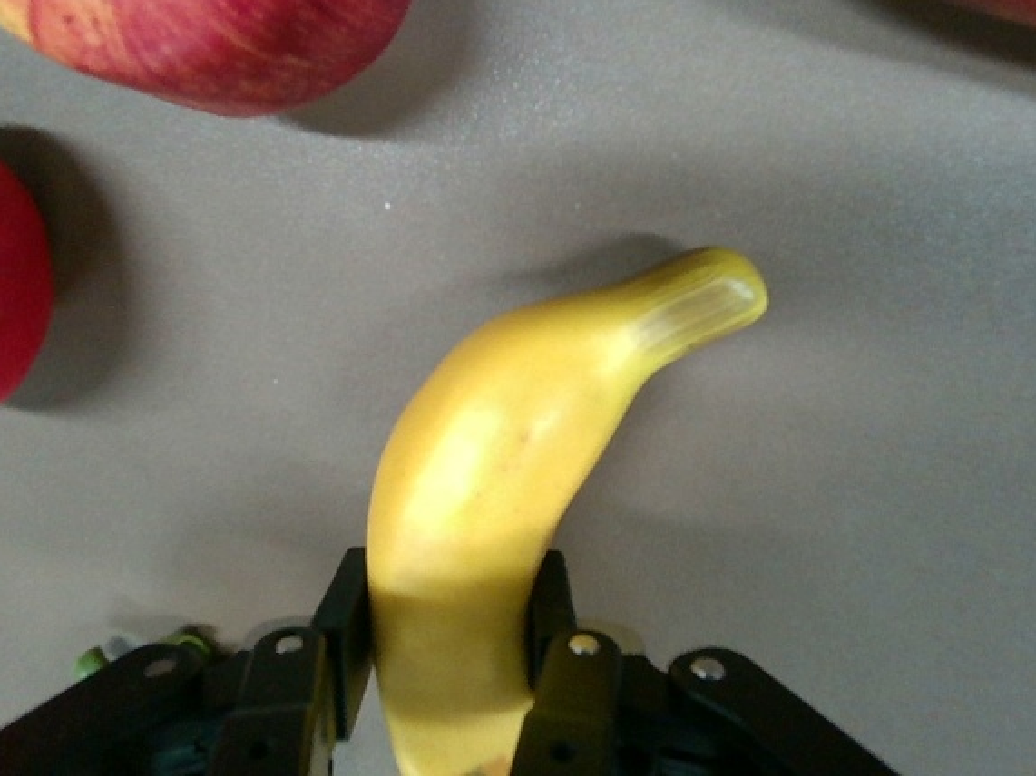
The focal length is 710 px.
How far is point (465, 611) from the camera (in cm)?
13.1
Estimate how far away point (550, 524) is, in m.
0.136
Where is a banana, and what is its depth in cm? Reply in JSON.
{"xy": [488, 454], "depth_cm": 12.7}
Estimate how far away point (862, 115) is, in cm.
13.7
